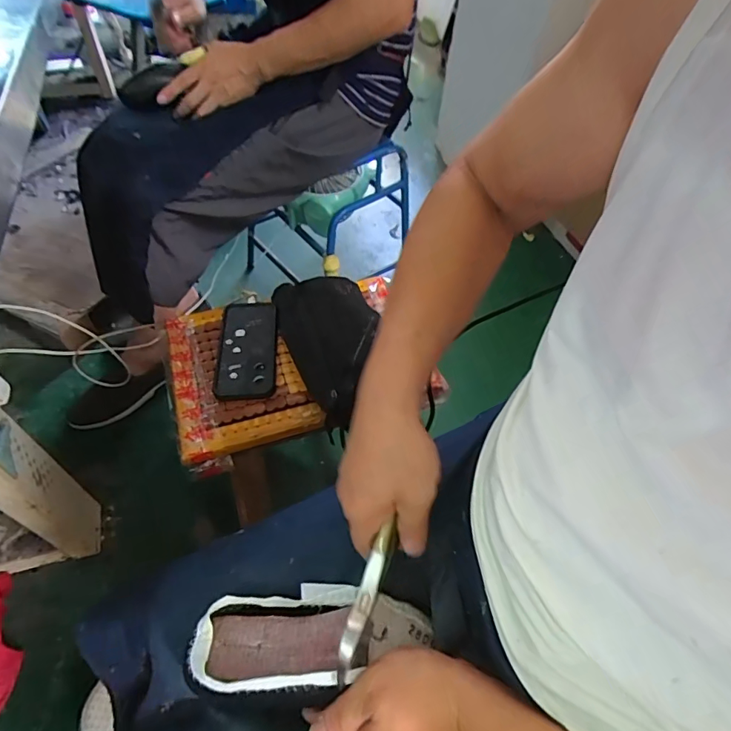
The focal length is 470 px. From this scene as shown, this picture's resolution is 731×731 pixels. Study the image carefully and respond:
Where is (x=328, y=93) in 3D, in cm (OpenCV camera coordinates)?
(-7.0, -51.1, 88.2)

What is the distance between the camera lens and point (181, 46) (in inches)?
39.63

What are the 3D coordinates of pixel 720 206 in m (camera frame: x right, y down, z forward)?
(0.145, -0.065, 0.191)

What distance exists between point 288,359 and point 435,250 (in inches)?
13.58

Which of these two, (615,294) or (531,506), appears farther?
(531,506)

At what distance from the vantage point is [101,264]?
109.1cm

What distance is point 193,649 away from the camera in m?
0.358

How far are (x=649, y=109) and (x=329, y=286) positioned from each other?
0.538m

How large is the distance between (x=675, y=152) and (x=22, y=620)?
1129mm

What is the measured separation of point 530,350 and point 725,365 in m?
0.584

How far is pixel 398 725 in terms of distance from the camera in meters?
0.308

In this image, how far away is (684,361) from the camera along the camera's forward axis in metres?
0.210

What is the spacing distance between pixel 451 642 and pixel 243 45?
3.335ft

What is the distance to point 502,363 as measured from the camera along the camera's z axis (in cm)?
79.1

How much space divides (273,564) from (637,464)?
1.011 feet

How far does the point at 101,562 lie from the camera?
944mm

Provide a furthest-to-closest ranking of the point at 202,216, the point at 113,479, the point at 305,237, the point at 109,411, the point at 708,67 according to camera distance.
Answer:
the point at 305,237, the point at 109,411, the point at 113,479, the point at 202,216, the point at 708,67

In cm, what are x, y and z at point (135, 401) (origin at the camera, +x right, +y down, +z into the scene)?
(-57.6, 9.0, 117.2)

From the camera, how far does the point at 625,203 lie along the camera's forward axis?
0.237 m

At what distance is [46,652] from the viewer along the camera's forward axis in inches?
32.64

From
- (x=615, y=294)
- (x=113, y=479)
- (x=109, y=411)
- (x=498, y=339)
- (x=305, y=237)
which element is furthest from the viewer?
(x=305, y=237)

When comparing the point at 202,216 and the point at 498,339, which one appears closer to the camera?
the point at 498,339

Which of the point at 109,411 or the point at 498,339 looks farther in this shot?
the point at 109,411
